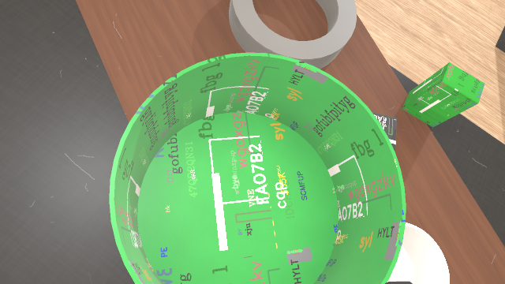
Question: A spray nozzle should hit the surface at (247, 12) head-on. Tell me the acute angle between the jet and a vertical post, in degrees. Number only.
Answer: 0

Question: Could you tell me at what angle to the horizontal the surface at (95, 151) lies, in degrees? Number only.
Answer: 0

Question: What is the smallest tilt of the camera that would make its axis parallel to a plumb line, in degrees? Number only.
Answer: 21

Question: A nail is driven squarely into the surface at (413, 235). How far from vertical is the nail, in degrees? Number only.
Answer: 84

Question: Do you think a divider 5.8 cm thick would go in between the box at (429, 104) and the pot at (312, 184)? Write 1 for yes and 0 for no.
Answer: 1

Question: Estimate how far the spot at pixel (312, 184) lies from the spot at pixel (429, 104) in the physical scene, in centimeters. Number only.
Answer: 12.1

